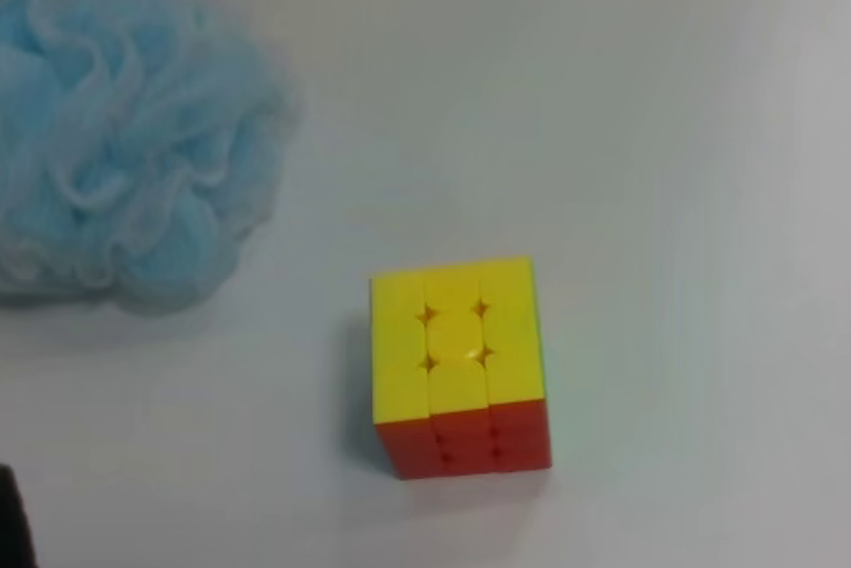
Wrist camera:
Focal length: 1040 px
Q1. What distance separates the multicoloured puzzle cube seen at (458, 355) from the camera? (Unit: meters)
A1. Approximately 0.273 m.

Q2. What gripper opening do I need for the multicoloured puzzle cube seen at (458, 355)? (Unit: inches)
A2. roughly 1.7 in

